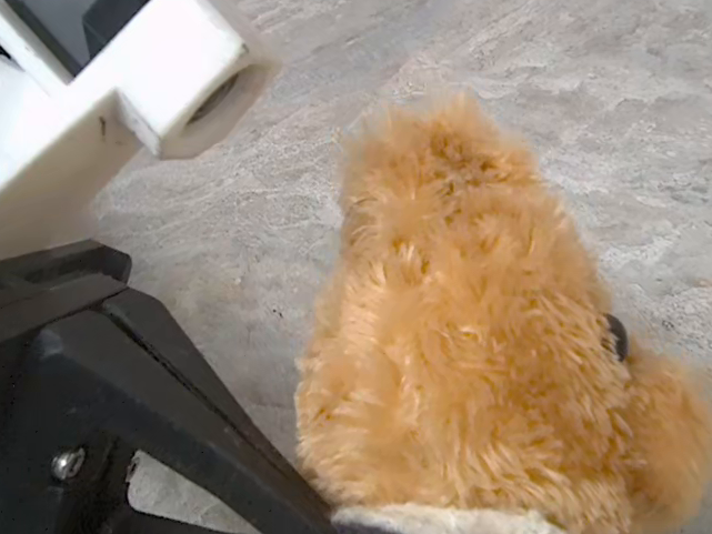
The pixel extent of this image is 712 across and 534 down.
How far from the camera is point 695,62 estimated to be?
0.508 meters

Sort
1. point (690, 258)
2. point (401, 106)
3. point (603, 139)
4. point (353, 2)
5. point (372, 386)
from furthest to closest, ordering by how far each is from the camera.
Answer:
point (353, 2) > point (401, 106) > point (603, 139) > point (690, 258) > point (372, 386)

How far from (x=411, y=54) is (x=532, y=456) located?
1.514 feet

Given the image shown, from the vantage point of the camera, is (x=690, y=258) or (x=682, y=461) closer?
(x=682, y=461)

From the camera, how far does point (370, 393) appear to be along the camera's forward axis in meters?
0.181

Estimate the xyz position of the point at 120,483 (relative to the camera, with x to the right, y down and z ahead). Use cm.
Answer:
(-5.7, 4.9, 19.4)

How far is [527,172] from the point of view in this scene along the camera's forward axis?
0.211 meters

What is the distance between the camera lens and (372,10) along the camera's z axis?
2.134 ft

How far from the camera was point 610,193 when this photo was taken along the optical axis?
0.441m

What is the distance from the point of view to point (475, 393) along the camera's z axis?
175 mm

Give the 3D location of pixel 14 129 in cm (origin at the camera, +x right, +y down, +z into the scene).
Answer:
(-7.3, -2.8, 16.7)

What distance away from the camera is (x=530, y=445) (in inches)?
6.77

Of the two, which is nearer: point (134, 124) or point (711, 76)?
point (134, 124)

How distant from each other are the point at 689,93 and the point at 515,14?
169mm

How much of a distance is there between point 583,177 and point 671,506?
0.292 metres

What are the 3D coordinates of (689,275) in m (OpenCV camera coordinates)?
(0.179, 0.005, 0.389)

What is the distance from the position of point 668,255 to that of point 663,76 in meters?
0.165

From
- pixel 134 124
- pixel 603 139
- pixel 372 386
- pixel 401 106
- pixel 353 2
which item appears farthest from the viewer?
pixel 353 2

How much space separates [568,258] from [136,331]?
0.112 metres

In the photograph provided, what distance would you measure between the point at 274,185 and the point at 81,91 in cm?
35.3

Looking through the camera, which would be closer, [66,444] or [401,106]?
[66,444]

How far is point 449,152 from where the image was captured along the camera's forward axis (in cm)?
20.7

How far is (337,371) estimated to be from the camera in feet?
0.618
